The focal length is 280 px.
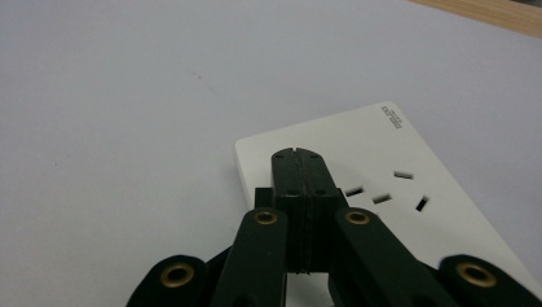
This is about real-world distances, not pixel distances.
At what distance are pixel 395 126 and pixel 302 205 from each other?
0.262ft

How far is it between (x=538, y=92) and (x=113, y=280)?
0.261 metres

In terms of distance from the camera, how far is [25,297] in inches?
4.61

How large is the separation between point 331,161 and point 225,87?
0.098 metres

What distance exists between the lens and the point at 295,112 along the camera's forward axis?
0.173 m

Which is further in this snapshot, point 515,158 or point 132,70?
point 132,70

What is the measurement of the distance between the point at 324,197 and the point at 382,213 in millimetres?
44

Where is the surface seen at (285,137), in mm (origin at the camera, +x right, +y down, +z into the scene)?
(7, -7, 132)

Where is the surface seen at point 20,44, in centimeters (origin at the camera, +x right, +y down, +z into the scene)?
(-20.1, -8.7, 22.4)

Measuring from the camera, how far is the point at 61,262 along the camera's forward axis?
0.409ft

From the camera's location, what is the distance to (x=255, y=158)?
12.6 cm

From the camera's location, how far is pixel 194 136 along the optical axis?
16.4cm

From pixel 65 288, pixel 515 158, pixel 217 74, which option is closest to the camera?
pixel 65 288

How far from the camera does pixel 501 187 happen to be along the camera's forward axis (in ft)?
0.462

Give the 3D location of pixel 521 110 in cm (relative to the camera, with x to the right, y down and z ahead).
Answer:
(15.2, -2.6, 16.9)

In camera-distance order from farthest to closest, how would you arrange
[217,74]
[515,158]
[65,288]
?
[217,74]
[515,158]
[65,288]

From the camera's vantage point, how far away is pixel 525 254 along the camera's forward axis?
0.122 m

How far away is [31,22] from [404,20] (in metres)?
0.317

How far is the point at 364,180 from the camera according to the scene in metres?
0.117

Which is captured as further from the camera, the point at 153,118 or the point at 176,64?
the point at 176,64

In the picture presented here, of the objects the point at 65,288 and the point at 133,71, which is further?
the point at 133,71

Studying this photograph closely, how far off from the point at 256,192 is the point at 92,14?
258mm

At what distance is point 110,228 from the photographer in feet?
0.438
